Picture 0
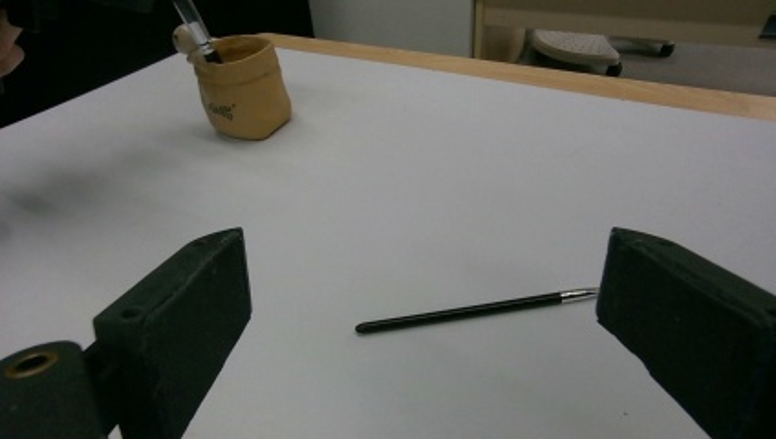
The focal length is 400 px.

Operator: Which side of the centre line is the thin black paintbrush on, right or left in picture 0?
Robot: right
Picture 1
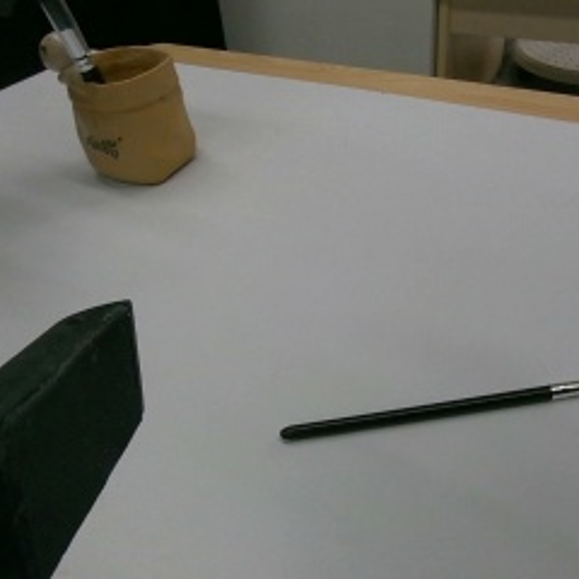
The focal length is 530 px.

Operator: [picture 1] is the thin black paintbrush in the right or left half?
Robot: right
